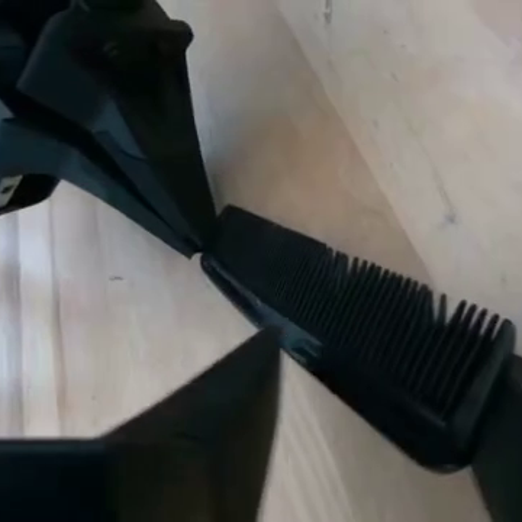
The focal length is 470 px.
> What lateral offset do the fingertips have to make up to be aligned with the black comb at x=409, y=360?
right 0.9 centimeters
